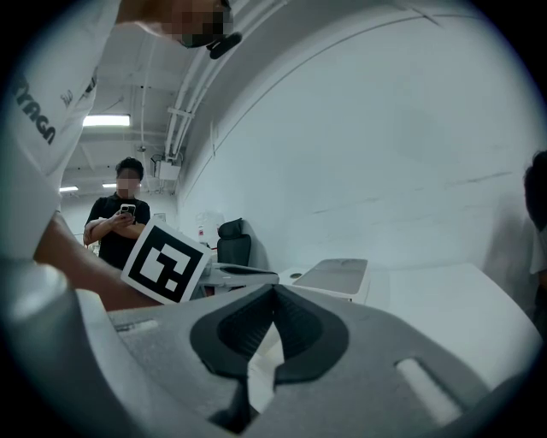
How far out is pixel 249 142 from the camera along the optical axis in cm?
101.3

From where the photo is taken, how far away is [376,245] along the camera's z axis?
0.470 meters

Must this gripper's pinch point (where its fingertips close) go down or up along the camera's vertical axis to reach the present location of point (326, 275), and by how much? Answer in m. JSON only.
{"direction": "down", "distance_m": 0.130}

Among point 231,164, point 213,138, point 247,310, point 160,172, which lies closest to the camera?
point 247,310

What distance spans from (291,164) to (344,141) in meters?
0.332

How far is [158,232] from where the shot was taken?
3.47 inches

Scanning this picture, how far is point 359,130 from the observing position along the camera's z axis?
47.0cm

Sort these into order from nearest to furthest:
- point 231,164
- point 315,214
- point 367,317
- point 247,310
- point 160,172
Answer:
point 367,317 < point 247,310 < point 315,214 < point 231,164 < point 160,172

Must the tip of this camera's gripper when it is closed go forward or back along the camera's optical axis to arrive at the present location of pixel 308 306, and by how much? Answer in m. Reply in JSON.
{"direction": "back", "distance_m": 0.040}

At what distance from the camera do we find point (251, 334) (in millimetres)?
68

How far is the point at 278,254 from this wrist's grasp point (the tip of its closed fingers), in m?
0.796

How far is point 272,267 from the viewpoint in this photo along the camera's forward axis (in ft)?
3.050

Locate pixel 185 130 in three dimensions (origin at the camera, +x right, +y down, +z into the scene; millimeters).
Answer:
(-1430, -1425, 1580)

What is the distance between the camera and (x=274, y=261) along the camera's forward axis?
2.971 feet

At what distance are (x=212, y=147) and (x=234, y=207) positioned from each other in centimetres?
104.0

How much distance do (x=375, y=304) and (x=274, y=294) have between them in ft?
1.298

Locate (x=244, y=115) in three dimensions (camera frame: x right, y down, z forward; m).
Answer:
(-0.287, -1.016, 1.040)

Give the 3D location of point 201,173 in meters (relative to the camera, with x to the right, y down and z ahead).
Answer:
(-1.219, -0.772, 1.920)

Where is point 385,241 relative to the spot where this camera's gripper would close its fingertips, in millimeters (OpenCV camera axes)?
(478, 41, 336)

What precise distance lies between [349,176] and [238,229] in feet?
2.920

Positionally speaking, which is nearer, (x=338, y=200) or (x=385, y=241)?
(x=385, y=241)

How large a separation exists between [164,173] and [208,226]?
106.55 inches

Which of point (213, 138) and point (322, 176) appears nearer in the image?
point (322, 176)

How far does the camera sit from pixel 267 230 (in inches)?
36.81

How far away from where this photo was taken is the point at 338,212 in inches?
23.12

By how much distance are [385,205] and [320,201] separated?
305mm

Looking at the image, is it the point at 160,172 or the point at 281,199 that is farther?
the point at 160,172
